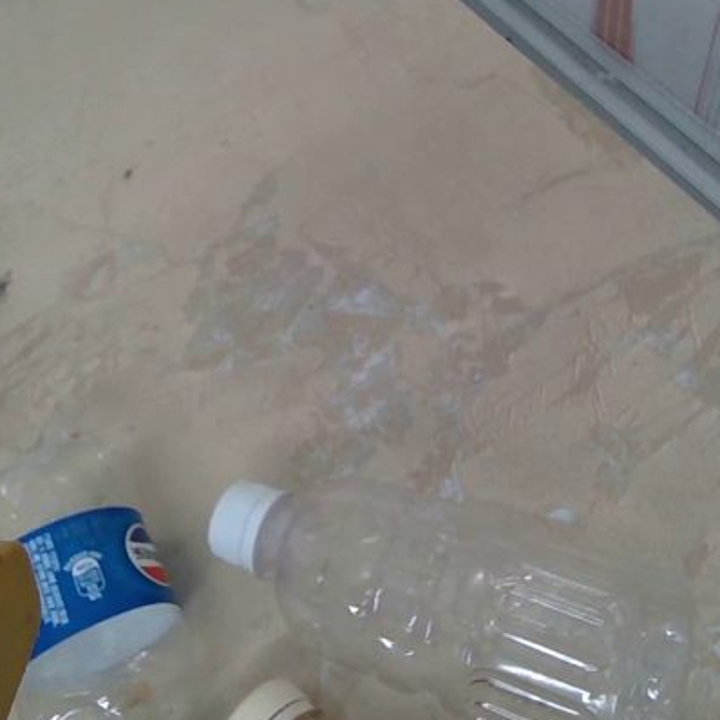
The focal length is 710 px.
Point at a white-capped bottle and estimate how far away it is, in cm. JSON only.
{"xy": [550, 641], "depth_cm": 20.7}
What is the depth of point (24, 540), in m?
0.252
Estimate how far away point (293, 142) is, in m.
0.393
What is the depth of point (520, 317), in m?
0.317
